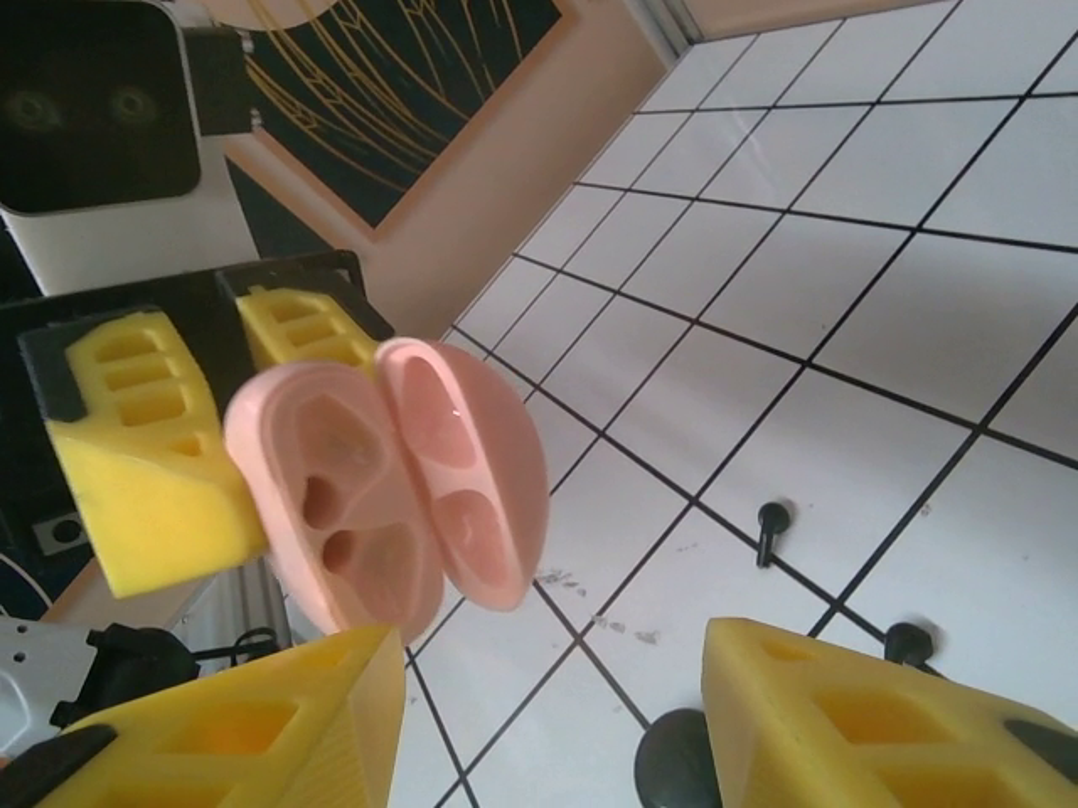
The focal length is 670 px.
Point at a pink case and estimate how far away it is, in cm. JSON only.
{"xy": [401, 478], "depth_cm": 10.7}
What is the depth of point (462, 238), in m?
0.745
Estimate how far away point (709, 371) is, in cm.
42.0
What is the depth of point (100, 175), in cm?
14.3
